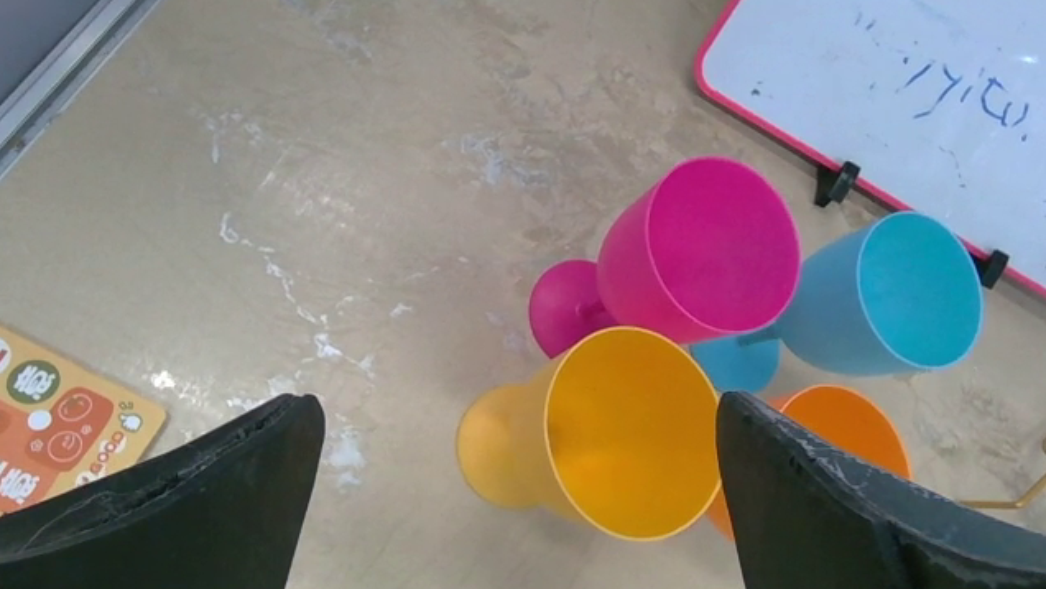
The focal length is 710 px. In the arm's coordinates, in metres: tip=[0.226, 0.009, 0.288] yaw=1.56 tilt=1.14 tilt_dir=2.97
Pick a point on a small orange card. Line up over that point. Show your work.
Small orange card: pixel (7, 428)
Where the gripper would land: (367, 461)
Offset right in the image ≈ -0.173 m
Offset up in the image ≈ 0.010 m
Image right, in the arm's axes = (cos(yaw), sin(yaw)) = (cos(1.56), sin(1.56)) = (0.011, 1.000)
Image up, in the arm's axes = (-sin(yaw), cos(yaw)) = (-1.000, 0.011)
Move = offset right × image right + offset up × image up = -0.173 × (0.011, 1.000) + 0.010 × (-1.000, 0.011) = (-0.012, -0.173) m
Target = tip + move = (0.226, 0.009) + (-0.012, -0.173) = (0.214, -0.164) m
Length of the move = √((-0.012)² + (-0.173)²) = 0.173 m
Lined up to begin with (within 0.02 m)? 0.173 ≥ 0.02, so no
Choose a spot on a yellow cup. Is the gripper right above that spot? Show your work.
Yellow cup: pixel (587, 441)
Where the gripper would land: (367, 461)
Offset right in the image ≈ 0.105 m
Offset up in the image ≈ 0.010 m
Image right, in the arm's axes = (cos(yaw), sin(yaw)) = (cos(1.56), sin(1.56)) = (0.011, 1.000)
Image up, in the arm's axes = (-sin(yaw), cos(yaw)) = (-1.000, 0.011)
Move = offset right × image right + offset up × image up = 0.105 × (0.011, 1.000) + 0.010 × (-1.000, 0.011) = (-0.009, 0.105) m
Target = tip + move = (0.226, 0.009) + (-0.009, 0.105) = (0.217, 0.114) m
Length of the move = √((-0.009)² + 0.105²) = 0.105 m
Lined up (within 0.02 m)? 0.105 ≥ 0.02, so no
